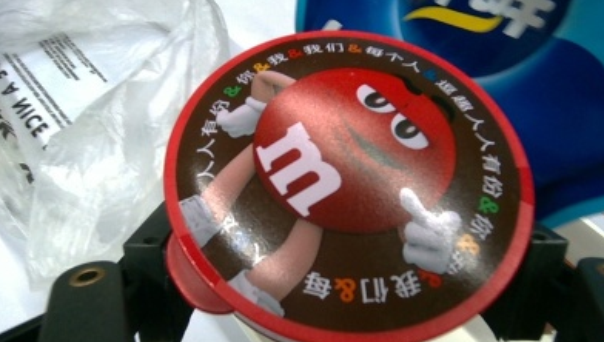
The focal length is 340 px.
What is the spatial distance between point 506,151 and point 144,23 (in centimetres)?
41.8

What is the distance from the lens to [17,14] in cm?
32.4

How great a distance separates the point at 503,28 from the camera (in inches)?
4.66

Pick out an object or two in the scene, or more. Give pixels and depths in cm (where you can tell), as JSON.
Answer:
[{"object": "clear plastic bag", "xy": [100, 107]}, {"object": "blue snack pouch", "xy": [509, 83], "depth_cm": 12.1}]

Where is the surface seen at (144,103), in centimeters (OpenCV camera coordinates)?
(-9.7, -4.1, 20.3)

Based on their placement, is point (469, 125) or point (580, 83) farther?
point (580, 83)

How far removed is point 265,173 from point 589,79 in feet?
0.36

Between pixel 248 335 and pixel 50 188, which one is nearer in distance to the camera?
pixel 50 188

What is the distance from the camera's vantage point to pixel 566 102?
10.9cm

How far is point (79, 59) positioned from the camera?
348mm

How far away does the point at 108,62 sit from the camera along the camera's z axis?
1.152 ft

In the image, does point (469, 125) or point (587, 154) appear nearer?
point (469, 125)

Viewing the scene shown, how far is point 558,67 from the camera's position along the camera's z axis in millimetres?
108

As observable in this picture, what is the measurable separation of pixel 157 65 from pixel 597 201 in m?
0.22

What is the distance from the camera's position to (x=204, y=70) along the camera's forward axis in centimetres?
23.7

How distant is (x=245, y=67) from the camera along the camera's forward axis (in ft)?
0.19

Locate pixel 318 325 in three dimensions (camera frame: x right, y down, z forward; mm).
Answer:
(2, 19, 41)

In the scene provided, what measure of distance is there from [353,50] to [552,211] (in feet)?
0.34
